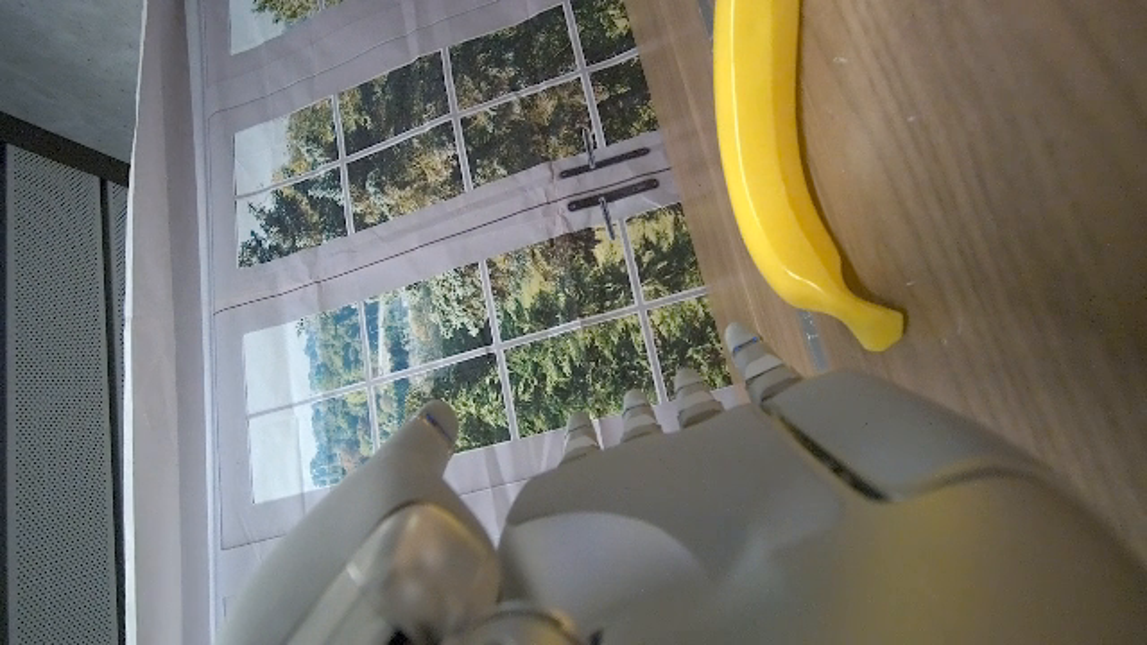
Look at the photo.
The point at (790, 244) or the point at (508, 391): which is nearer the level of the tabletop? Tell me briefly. The point at (790, 244) is lower.
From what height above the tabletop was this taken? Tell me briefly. The camera is at 4 inches.
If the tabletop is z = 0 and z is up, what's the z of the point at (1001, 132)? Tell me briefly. It's 0 inches up.
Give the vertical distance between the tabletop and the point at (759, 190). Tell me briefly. Its height is 1 inch.
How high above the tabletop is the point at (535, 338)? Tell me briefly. Its height is 9 inches.
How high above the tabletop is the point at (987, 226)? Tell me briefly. Its height is 0 inches.
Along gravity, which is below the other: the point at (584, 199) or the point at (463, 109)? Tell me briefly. It's the point at (584, 199).
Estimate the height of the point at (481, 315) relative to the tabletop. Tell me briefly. It's 12 inches up.
